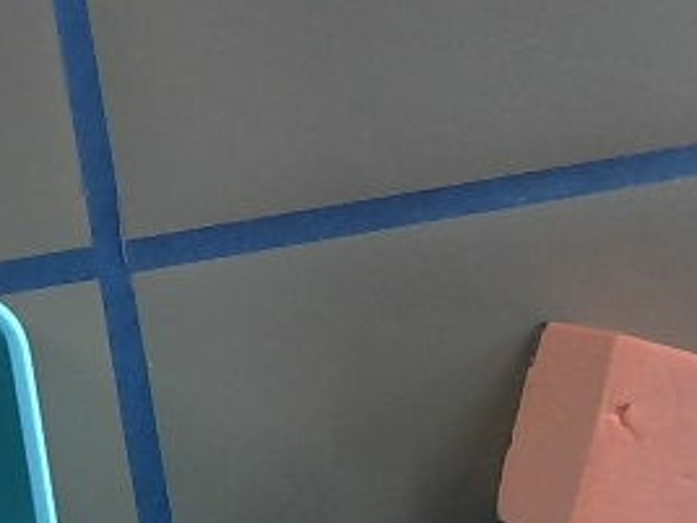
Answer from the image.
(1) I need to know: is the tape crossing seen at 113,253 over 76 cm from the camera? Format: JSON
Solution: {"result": false}
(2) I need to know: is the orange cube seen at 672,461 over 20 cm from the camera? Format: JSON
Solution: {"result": true}
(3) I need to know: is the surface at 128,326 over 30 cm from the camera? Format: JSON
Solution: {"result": true}
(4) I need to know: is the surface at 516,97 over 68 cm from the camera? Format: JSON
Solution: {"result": false}
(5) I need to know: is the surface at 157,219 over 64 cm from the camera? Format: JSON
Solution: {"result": false}
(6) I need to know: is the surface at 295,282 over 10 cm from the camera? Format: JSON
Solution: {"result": true}
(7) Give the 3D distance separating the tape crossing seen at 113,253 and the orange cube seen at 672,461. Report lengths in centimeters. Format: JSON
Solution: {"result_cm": 16.4}
